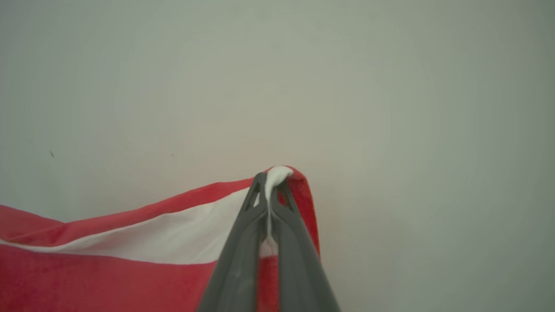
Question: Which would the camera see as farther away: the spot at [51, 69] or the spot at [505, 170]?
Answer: spot at [51, 69]

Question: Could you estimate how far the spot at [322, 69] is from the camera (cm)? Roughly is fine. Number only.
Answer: 17

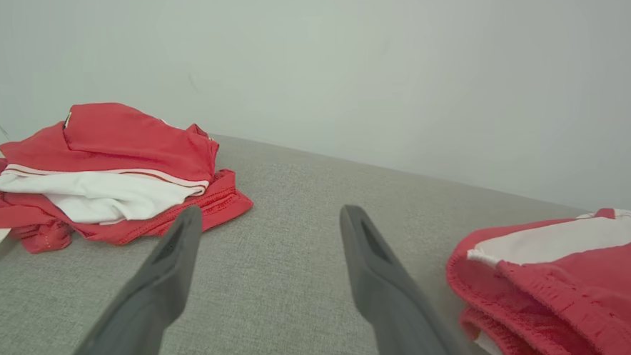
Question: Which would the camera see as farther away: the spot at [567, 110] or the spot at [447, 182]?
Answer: spot at [567, 110]

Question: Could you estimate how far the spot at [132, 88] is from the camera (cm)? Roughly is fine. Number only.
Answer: 63

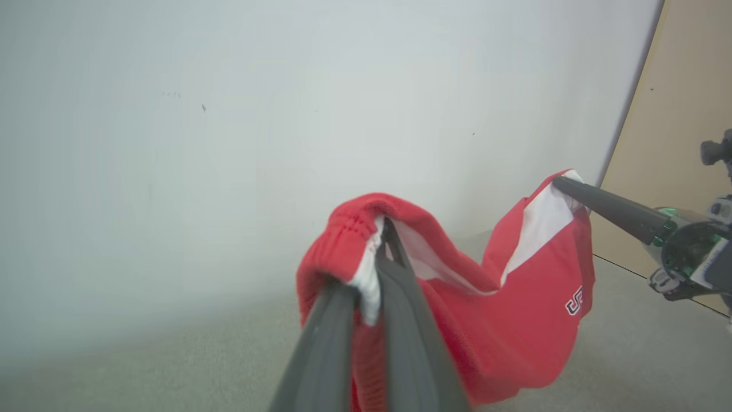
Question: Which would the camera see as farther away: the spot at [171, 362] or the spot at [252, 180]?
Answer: spot at [252, 180]

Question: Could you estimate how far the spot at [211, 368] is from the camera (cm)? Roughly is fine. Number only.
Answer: 28

